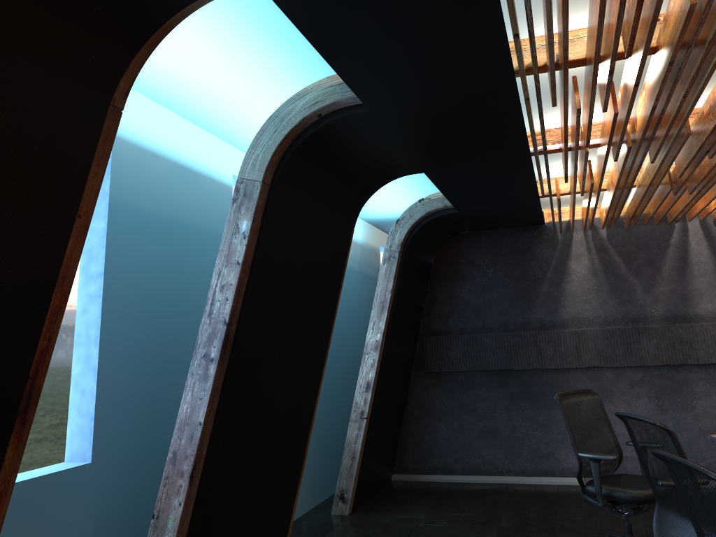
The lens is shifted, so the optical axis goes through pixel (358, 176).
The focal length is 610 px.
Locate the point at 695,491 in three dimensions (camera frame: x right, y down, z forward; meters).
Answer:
(1.22, 1.14, 2.22)

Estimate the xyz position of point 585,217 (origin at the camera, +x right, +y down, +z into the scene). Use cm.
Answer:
(252, 46, 680)

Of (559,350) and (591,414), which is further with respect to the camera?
(559,350)

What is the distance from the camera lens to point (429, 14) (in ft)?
8.71

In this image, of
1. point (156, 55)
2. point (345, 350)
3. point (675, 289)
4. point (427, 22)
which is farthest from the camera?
point (345, 350)

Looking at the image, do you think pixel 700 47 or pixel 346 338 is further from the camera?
pixel 346 338

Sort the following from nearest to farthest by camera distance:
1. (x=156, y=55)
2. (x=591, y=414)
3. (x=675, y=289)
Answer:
(x=156, y=55) < (x=591, y=414) < (x=675, y=289)

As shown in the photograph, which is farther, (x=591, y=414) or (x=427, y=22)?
(x=591, y=414)

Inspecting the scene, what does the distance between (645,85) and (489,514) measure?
4584 mm

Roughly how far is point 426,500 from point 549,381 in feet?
6.71

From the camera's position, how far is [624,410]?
281 inches

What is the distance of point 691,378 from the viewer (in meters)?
7.01

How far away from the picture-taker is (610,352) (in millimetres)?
7309

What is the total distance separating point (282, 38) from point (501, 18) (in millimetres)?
1630

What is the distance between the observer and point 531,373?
7.55 m

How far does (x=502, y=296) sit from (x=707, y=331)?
2.33 metres

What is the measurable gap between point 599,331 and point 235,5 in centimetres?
603

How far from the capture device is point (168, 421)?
4443mm

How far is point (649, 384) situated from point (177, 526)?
5.80 meters

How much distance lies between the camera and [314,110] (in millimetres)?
3715

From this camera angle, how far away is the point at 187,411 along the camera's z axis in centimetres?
350

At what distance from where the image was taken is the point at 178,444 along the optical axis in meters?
3.47

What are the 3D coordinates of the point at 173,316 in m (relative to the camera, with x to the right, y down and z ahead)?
(-1.40, 1.06, 4.66)
